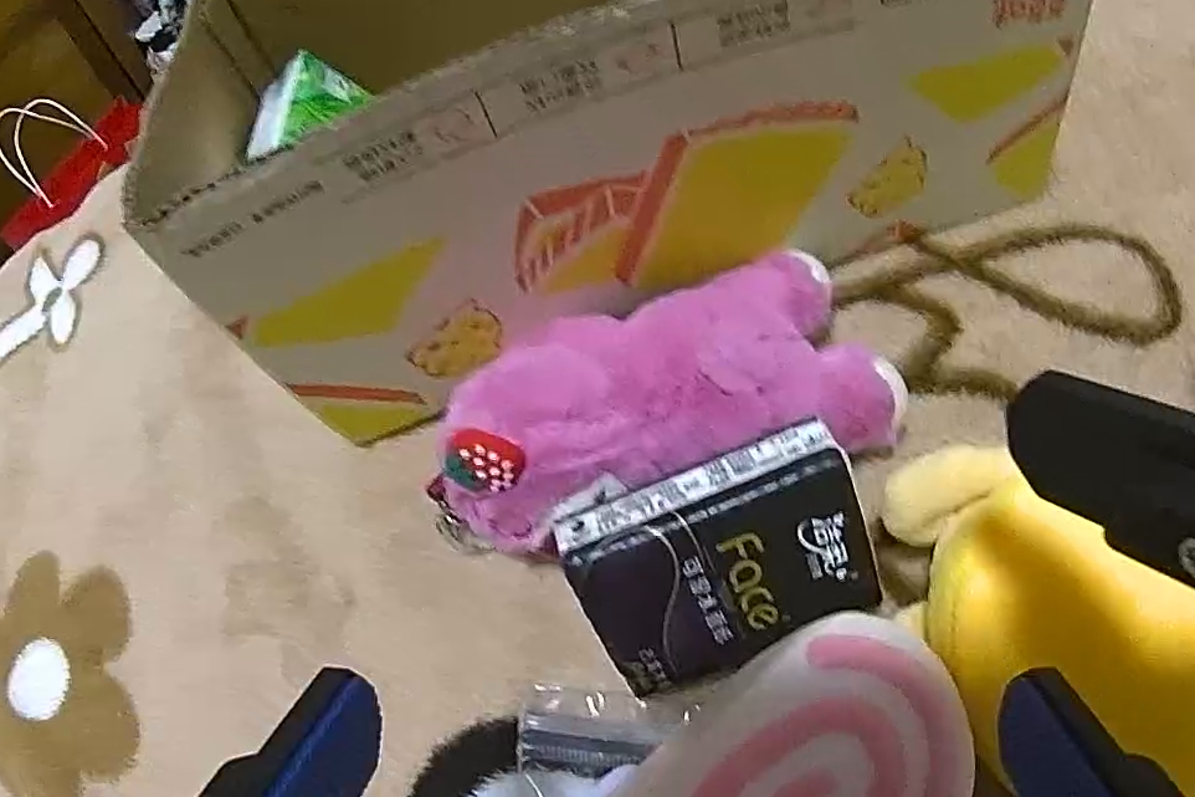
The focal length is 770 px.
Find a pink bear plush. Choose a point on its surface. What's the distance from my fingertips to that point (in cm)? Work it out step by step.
Where the fingertips would meet: pixel (689, 660), depth ~ 13.1 cm
Pink bear plush: pixel (711, 368), depth ~ 16.7 cm
Ahead = object depth - fingertip depth = 16.7 - 13.1 = 3.6 cm
Right of the fingertips ~ 0.5 cm
Down from the fingertips ~ -5.5 cm
Straight-line distance = sqrt(ahead**2 + right**2 + down**2) = sqrt(3.6**2 + 0.5**2 + (-5.5)**2) = 6.6 cm
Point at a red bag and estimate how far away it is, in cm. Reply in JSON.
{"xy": [103, 148], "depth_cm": 61.3}
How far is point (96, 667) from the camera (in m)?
0.203
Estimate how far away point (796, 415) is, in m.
0.173
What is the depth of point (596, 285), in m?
0.198
